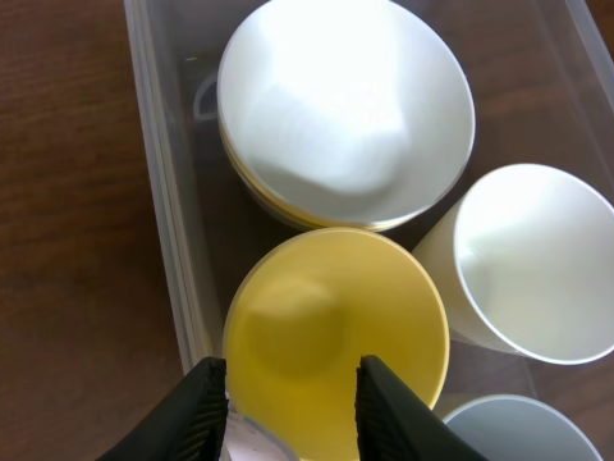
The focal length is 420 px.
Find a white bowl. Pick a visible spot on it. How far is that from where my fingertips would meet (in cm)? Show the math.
Where the fingertips would meet: pixel (277, 378), depth ≈ 9.5 cm
White bowl: pixel (348, 113), depth ≈ 23.5 cm
Forward = object depth − fingertip depth = 23.5 − 9.5 = 14.0 cm
Right of the fingertips ≈ 3.9 cm
Down from the fingertips ≈ -10.0 cm
Total distance = √(forward² + right² + down²) = √(14.0² + 3.9² + (-10.0)²) = 17.6 cm
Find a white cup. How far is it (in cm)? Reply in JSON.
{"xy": [527, 255], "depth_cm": 20.1}
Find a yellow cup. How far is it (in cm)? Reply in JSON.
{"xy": [339, 263], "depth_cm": 16.0}
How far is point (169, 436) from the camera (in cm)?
6.1
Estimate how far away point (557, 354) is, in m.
0.15
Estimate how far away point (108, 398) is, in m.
0.20
